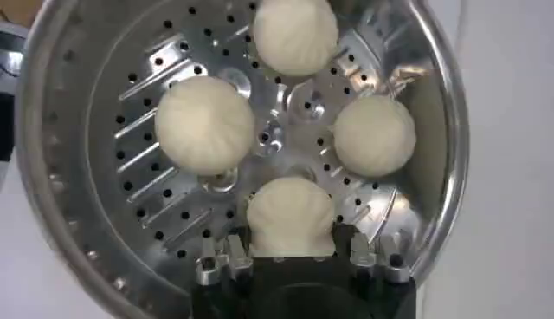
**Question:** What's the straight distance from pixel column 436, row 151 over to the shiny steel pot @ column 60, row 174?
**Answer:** About 273 mm

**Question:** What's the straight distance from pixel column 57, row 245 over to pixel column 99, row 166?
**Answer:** About 83 mm

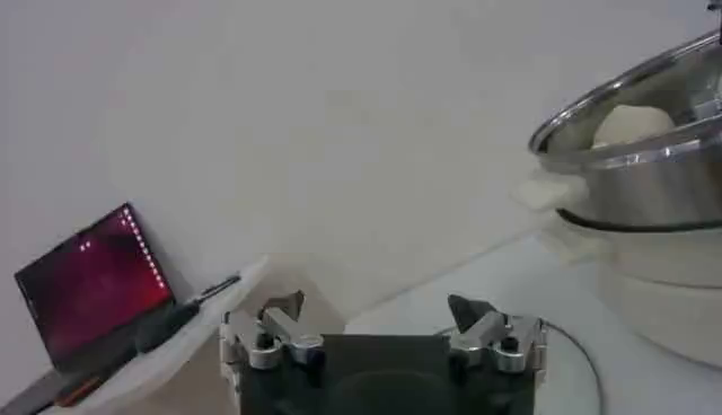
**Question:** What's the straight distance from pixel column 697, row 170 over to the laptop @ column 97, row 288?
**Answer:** About 999 mm

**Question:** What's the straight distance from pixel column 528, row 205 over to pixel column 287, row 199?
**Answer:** About 517 mm

